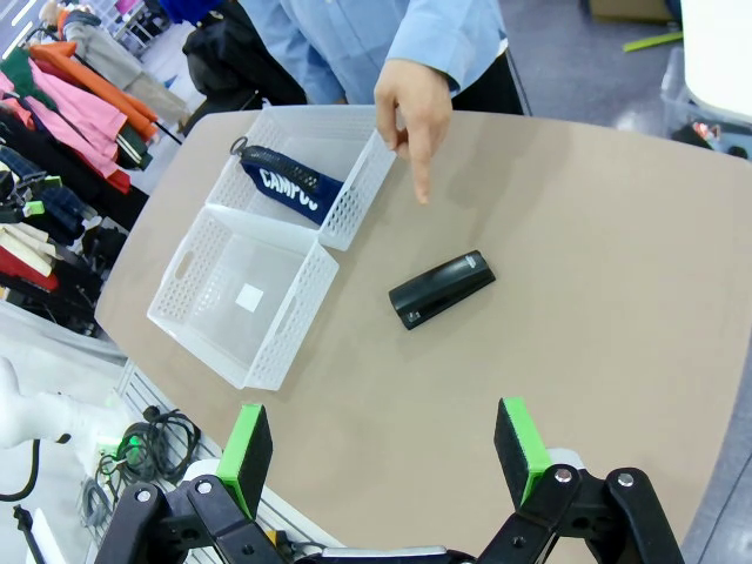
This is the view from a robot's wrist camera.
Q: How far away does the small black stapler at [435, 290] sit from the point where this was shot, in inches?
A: 18.0 in or so.
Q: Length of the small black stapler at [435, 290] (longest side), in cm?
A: That's around 11.1 cm.
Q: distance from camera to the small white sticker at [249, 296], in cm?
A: That's 64.7 cm.
